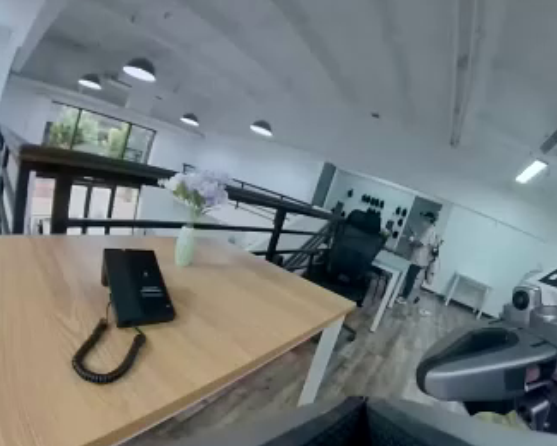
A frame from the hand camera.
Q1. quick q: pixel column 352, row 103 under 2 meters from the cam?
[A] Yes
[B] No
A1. [B] No

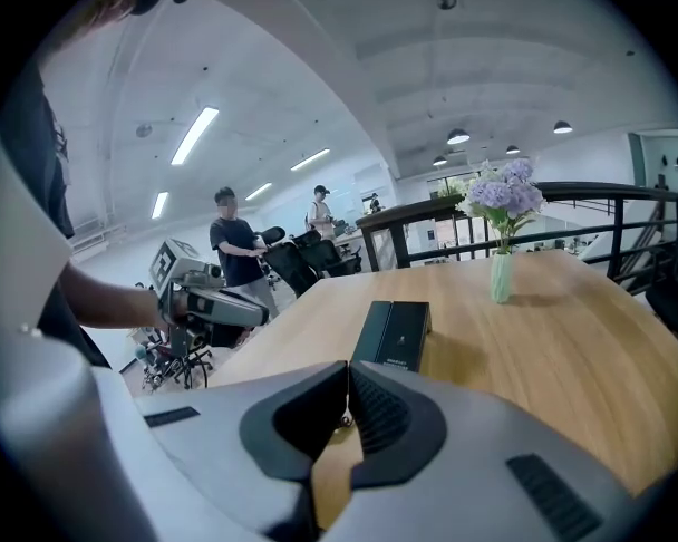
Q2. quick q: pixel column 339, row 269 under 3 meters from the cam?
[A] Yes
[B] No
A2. [A] Yes

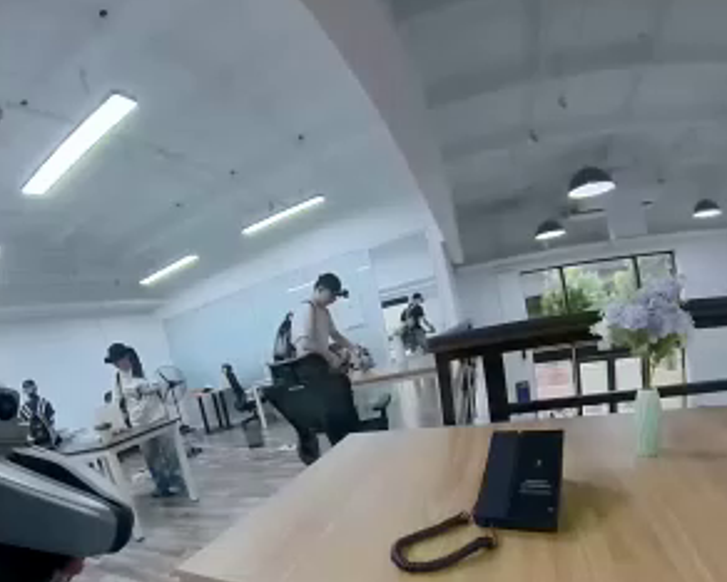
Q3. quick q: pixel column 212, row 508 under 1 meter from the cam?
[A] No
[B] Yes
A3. [A] No

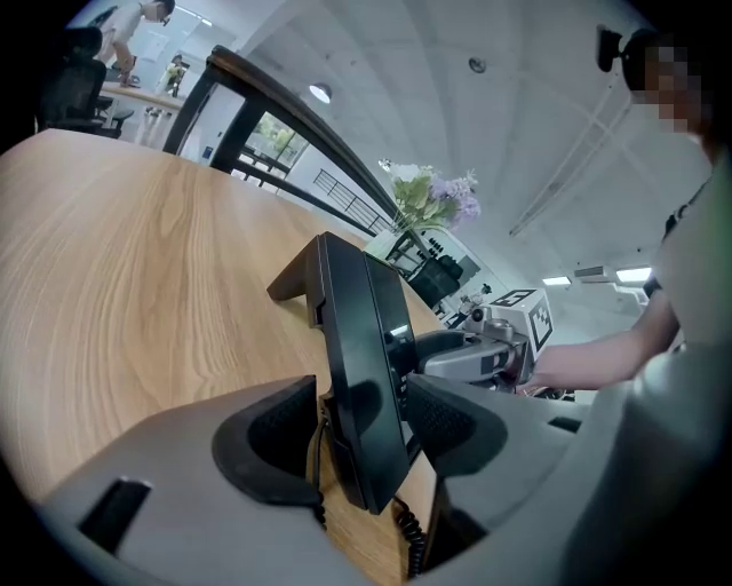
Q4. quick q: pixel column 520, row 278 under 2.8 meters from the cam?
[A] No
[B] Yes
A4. [A] No

